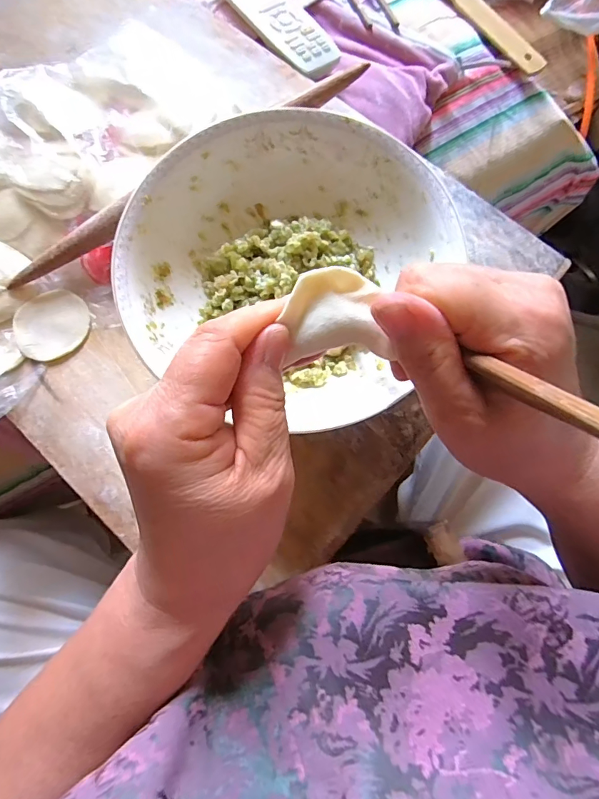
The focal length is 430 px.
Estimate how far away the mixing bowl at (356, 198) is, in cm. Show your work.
Endpoints: (111, 256), (468, 256)
Actual size ≈ 24.8 cm
Apparent size = 468 − 111 = 357 px
Distance = focal length × actual size / apparent size = 430 × 24.8 / 357 = 29.9 cm
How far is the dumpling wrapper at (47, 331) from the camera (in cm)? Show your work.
Endpoints: (12, 326), (91, 326)
Actual size ≈ 6.1 cm
Apparent size = 91 − 12 = 79 px
Distance = focal length × actual size / apparent size = 430 × 6.1 / 79 = 33.2 cm
